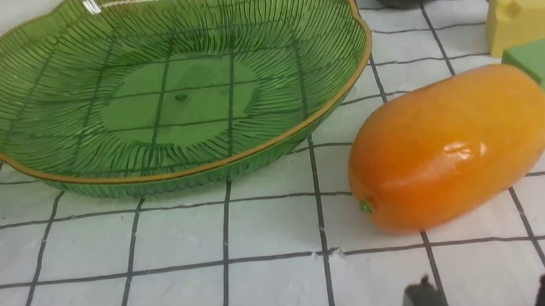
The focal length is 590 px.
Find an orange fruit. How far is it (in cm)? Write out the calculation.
Position in the image: (450, 141)
Edge pixels: (423, 88), (477, 207)
Span in the image = √((477 − 423)² + (207 − 88)²) = 131 px
Physical span ≈ 5.9 cm
Depth = focal length × physical span / span in the image = 590 × 5.9 / 131 = 26.6 cm
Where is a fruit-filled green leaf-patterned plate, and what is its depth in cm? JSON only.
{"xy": [154, 89], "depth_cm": 40.7}
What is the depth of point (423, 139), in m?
0.251
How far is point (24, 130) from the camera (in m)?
0.375
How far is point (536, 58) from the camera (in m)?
0.316
